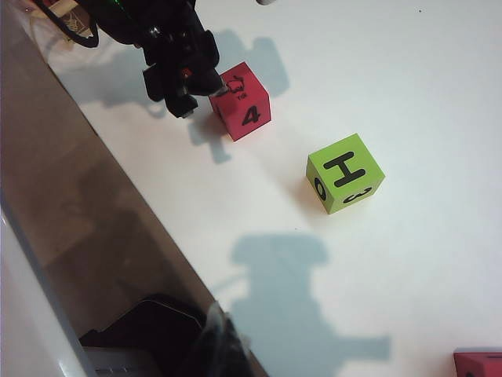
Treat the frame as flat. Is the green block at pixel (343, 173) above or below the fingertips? Above.
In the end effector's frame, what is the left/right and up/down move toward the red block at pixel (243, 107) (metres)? Left by 0.009m; down by 0.038m.
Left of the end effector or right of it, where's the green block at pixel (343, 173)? Right.
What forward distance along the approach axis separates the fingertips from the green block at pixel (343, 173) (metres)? 0.223m.
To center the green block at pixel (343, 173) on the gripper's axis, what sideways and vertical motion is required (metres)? Right by 0.085m; down by 0.077m.
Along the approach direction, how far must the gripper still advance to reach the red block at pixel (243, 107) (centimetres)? 28.5cm.
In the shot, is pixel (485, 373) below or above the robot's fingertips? Below.
